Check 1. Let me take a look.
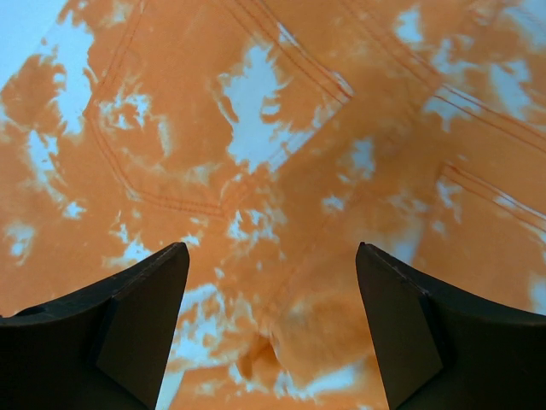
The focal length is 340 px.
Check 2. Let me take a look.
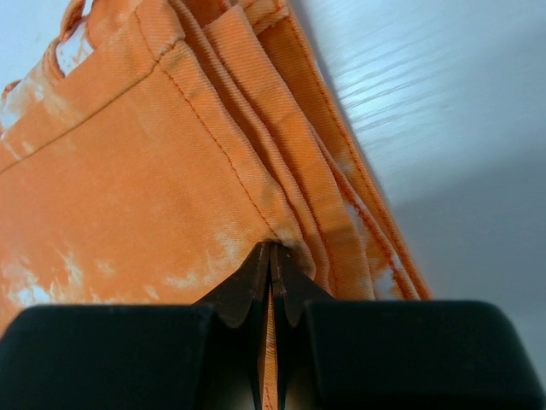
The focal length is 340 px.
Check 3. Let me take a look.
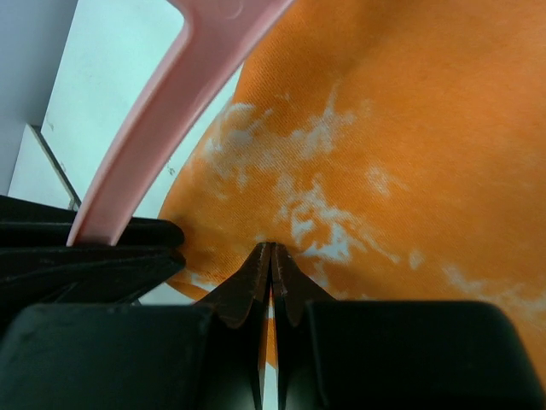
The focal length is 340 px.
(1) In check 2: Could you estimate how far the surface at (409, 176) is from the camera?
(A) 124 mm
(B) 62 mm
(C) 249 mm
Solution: A
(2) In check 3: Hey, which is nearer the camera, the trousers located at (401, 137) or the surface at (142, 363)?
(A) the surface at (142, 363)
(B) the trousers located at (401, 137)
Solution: A
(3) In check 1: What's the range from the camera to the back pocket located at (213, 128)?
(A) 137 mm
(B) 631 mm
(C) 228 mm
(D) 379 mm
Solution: C
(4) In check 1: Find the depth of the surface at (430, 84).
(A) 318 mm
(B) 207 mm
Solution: B
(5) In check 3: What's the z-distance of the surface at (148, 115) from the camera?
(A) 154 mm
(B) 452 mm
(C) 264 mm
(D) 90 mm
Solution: D
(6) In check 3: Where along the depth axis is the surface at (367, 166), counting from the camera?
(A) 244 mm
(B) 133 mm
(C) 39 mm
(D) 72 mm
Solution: B
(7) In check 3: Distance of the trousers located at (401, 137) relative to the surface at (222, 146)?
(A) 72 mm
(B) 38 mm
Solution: A
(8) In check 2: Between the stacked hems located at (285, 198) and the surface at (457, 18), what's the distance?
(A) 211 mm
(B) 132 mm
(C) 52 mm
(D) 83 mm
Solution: D
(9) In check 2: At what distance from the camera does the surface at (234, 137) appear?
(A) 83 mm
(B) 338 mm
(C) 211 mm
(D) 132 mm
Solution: D
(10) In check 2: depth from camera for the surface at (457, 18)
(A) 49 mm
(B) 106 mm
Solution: B
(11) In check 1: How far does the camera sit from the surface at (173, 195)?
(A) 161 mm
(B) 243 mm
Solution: B
